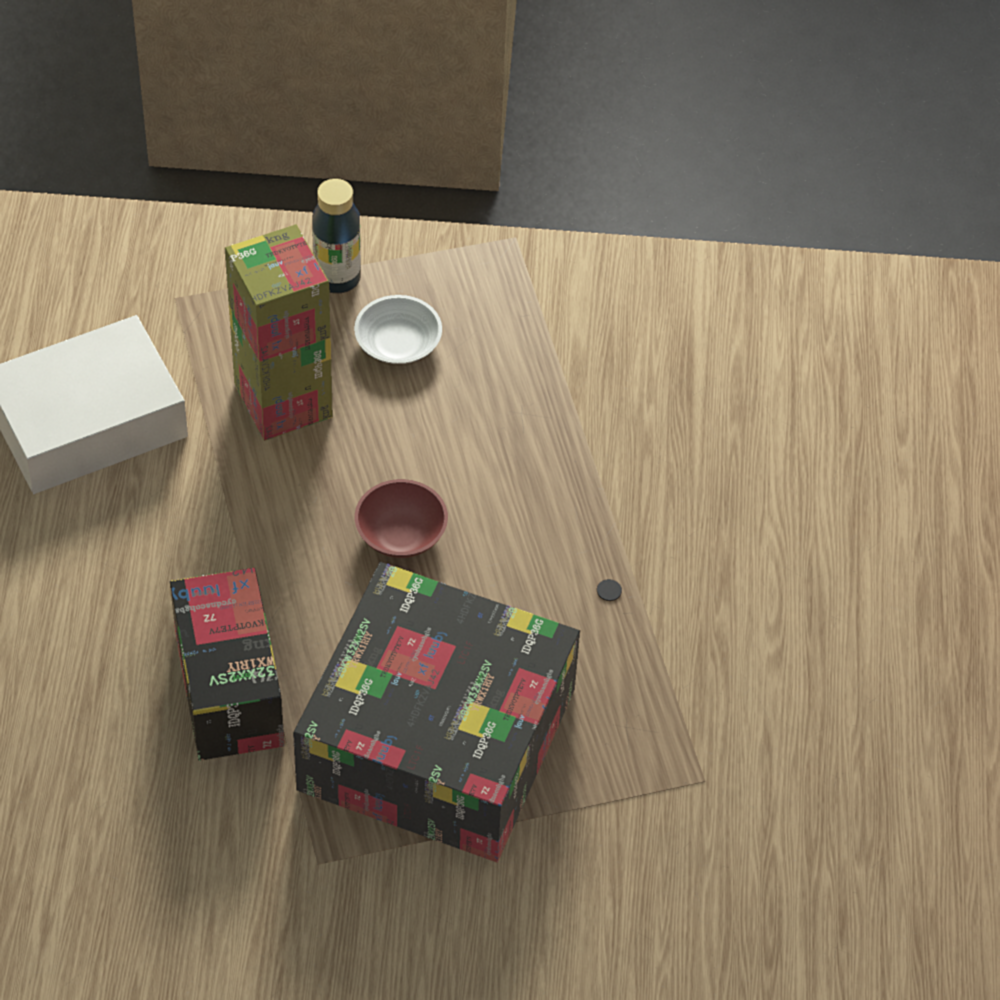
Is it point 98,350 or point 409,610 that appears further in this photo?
point 98,350

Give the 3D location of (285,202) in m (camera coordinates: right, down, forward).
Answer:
(-0.277, -0.385, 3.690)

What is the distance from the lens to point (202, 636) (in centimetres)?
224.8

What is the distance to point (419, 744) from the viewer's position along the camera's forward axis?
7.153 ft

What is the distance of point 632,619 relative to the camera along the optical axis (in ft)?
7.747

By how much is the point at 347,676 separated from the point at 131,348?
1.336 ft

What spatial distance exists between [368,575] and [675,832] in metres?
0.345

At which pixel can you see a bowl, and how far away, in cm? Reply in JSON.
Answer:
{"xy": [398, 329], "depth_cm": 253.1}

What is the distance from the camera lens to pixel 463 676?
2.218 metres

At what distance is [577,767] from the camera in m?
2.276

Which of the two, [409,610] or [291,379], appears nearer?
[409,610]

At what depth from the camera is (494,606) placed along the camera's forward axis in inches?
88.86

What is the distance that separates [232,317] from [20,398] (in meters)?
0.192

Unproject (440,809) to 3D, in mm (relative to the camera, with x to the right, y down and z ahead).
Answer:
(-46, 238, 2191)

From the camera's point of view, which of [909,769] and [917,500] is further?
[917,500]

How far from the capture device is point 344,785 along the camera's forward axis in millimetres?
2219

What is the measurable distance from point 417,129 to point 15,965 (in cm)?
170.1

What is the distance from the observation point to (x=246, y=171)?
371.1 cm
